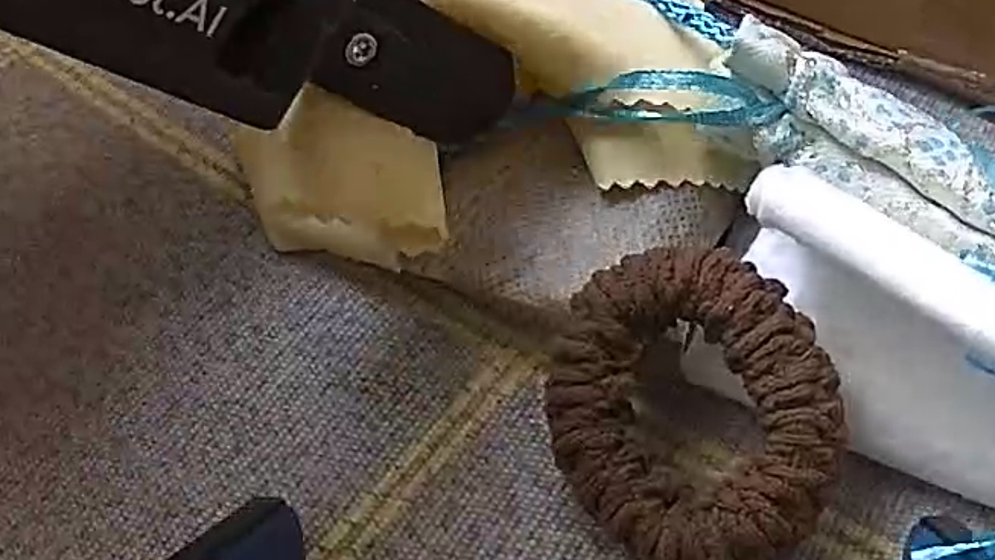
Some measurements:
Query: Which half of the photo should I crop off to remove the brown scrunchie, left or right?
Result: right
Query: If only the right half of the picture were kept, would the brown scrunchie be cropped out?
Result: no
